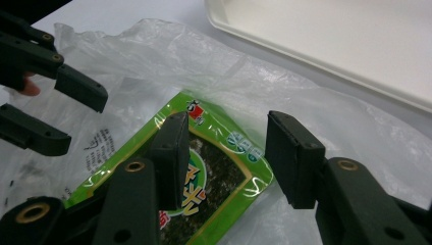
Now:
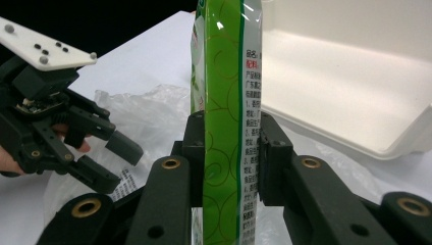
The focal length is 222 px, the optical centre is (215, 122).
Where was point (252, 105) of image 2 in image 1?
moved
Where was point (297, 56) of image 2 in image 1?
out of view
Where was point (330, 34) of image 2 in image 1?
out of view
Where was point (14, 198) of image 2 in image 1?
out of view
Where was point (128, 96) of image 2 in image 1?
[103, 36]
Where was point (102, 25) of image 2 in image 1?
out of view
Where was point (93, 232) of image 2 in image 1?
on the gripper
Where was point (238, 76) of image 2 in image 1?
moved
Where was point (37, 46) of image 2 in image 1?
out of view
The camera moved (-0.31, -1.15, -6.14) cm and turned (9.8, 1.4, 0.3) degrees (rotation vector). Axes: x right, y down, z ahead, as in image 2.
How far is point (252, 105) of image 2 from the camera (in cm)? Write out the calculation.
In image 1: it moved, so can't triangulate
Depth ≈ 7.5 cm
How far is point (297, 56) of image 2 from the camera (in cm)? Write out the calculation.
In image 1: out of view, so can't triangulate
Depth ≈ 35.7 cm
